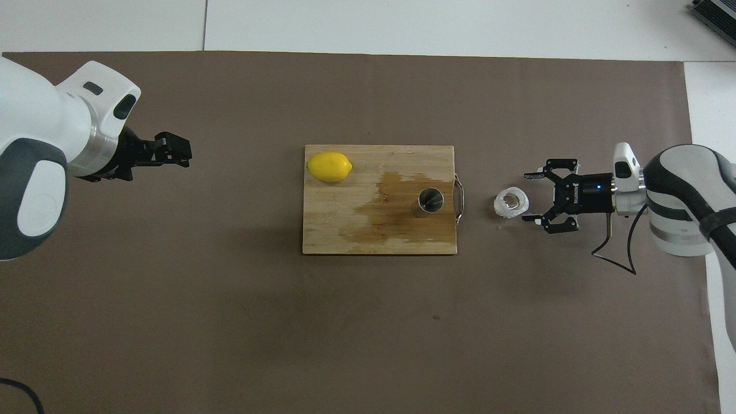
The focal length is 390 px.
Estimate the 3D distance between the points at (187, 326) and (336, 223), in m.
0.380
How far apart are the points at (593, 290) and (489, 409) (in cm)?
34.2
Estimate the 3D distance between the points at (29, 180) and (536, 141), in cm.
89.1
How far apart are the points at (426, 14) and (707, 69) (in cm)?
67.8
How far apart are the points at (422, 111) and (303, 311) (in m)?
0.528
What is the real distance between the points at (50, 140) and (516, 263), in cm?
81.7
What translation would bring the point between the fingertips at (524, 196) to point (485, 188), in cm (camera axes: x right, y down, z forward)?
-6.7, -2.0, 5.1
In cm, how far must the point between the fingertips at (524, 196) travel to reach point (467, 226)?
13.4
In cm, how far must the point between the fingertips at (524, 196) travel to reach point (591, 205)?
13.6
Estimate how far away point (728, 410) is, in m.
0.826
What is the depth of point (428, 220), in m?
0.861
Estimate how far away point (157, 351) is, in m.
0.824
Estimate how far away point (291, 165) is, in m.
0.892
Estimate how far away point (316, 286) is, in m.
0.857
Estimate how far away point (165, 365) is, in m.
0.820
